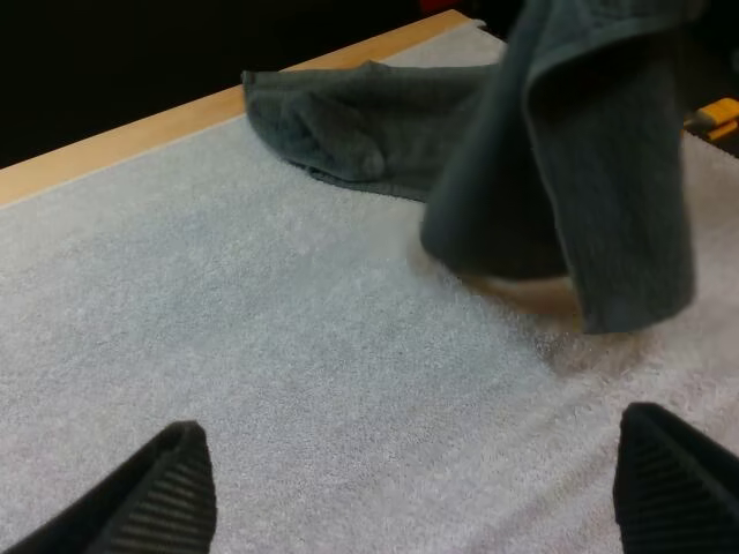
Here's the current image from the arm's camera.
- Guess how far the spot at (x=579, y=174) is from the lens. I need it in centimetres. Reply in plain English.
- Roughly 37.0cm.
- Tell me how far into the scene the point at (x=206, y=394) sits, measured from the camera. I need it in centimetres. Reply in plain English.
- Somewhere near 48.7cm.
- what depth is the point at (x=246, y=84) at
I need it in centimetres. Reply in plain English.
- Its depth is about 75.2cm.
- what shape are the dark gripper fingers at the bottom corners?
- rounded with ridges
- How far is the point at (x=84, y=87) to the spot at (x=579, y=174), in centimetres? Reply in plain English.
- About 58.4cm, straight-line.
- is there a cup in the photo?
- no, there's no cup in view.
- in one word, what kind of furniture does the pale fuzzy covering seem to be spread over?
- table
